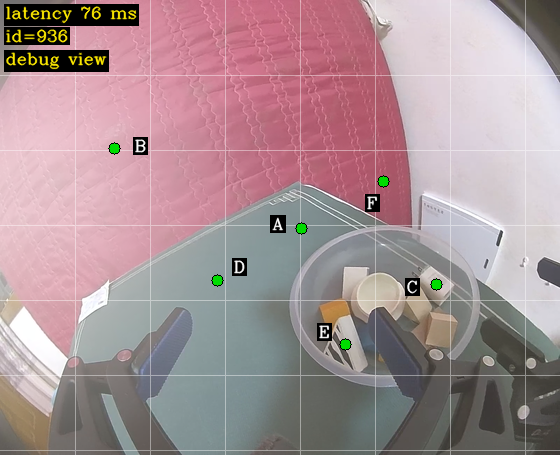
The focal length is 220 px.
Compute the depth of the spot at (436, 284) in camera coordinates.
The depth is 20 cm.
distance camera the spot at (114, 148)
I'd estimate 38 cm.
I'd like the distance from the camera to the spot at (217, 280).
It's about 36 cm away.
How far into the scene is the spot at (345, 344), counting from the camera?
Its depth is about 17 cm.
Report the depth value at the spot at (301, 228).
Somewhere near 42 cm.
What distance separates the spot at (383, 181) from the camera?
It's roughly 70 cm from the lens.
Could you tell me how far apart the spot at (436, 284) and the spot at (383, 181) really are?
Straight line: 61 cm.
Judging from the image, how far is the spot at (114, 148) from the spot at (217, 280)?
Around 43 cm, point to point.
